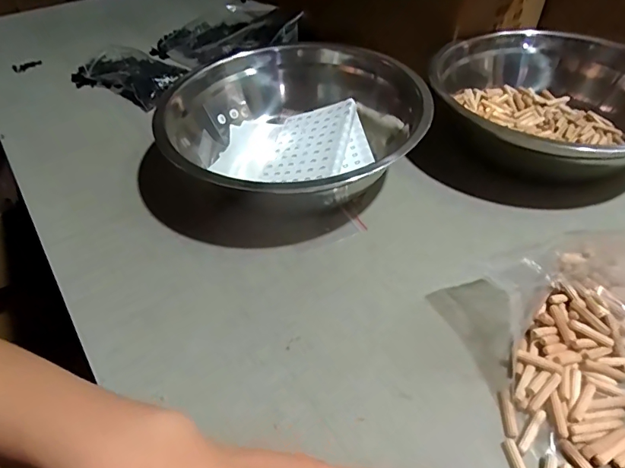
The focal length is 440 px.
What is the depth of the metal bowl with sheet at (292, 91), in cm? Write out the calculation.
Edge pixels: (151, 125), (430, 125)
Real size ≈ 27.2 cm
Size in the image = 430 - 151 = 279 px
Depth = focal length × real size / size in the image = 440 × 27.2 / 279 = 42.9 cm
